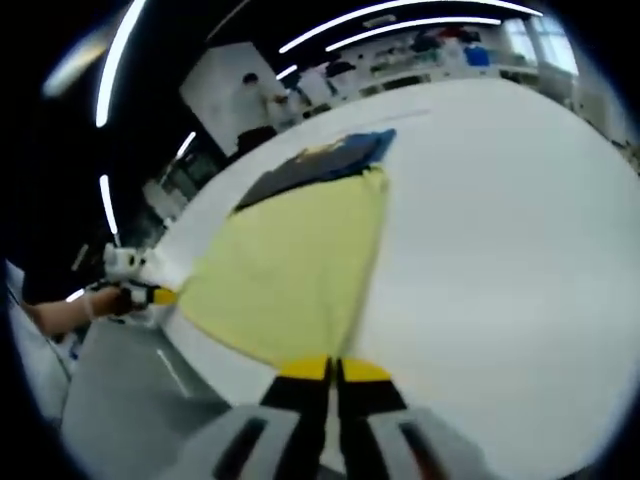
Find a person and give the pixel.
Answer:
(250, 85)

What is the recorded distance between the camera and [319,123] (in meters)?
0.739

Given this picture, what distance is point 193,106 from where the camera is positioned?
2190mm

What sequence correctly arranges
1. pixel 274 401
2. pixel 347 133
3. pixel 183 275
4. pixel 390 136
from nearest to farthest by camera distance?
pixel 274 401
pixel 390 136
pixel 183 275
pixel 347 133

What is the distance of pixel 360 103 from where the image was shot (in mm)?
732

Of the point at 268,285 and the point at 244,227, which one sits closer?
the point at 268,285

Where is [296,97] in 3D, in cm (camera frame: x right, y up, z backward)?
(-42.6, 206.8, -212.3)

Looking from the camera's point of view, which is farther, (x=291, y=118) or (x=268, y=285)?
(x=291, y=118)

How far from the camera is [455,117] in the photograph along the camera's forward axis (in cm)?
26.1

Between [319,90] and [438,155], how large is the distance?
100.44 inches

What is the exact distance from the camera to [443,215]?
5.83 inches

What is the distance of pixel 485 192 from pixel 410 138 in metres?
0.183

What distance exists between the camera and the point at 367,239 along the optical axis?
0.567 ft

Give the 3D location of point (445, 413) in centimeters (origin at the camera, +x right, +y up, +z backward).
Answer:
(5.6, -7.6, -6.8)

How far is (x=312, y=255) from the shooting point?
0.639ft

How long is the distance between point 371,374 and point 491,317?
72 mm

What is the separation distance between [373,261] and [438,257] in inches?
1.91

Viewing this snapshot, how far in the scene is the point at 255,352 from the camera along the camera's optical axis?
150 mm
